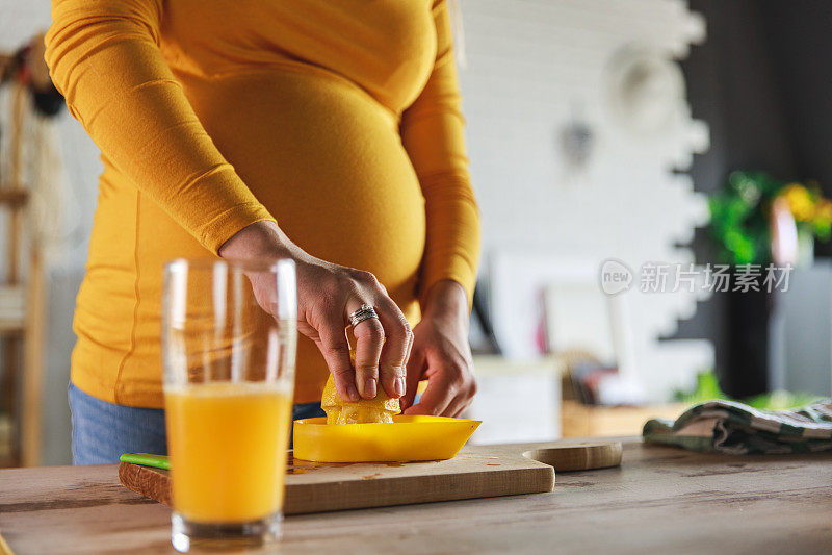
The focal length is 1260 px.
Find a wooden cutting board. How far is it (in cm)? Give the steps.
Location: (414, 478)
Opposite edges: (127, 486), (618, 461)
Span in the image = sqrt((618 - 127)^2 + (486 - 461)^2) = 492 px
Physical span ≈ 32.5 cm
Depth = focal length * physical span / span in the image = 1260 * 32.5 / 492 = 83.2 cm
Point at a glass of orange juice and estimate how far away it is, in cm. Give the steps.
Location: (229, 397)
Opposite edges: (225, 545), (231, 263)
Span in the image = sqrt((231 - 225)^2 + (545 - 263)^2) = 282 px
Physical span ≈ 15.3 cm
Depth = focal length * physical span / span in the image = 1260 * 15.3 / 282 = 68.4 cm
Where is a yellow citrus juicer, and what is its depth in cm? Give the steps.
Location: (377, 432)
Opposite edges: (293, 430), (470, 434)
Span in the image = sqrt((470 - 293)^2 + (434 - 430)^2) = 177 px
Physical span ≈ 12.3 cm
Depth = focal length * physical span / span in the image = 1260 * 12.3 / 177 = 87.6 cm
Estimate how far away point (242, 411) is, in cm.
68.4
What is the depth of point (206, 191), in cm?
90.4
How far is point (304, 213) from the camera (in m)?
1.05
